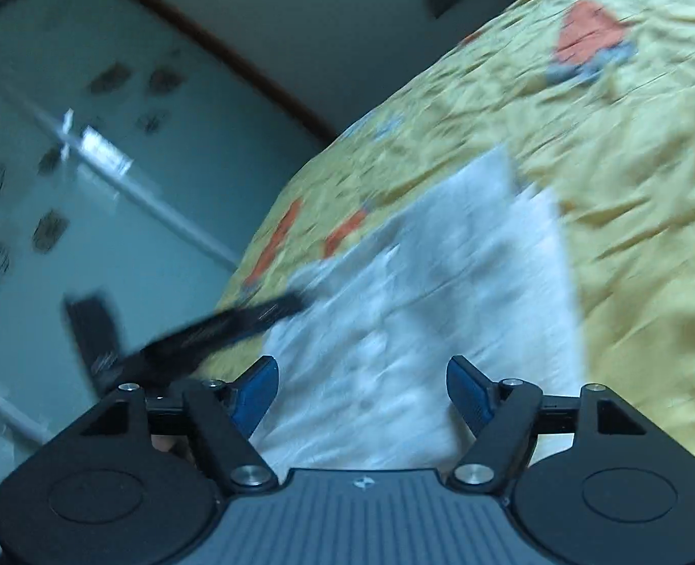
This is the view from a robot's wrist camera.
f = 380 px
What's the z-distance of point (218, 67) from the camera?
56.0in
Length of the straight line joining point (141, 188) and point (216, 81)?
26.2in
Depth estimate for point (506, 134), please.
11.2in
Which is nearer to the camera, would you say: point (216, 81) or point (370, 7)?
point (370, 7)
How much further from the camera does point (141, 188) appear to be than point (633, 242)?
35.8in
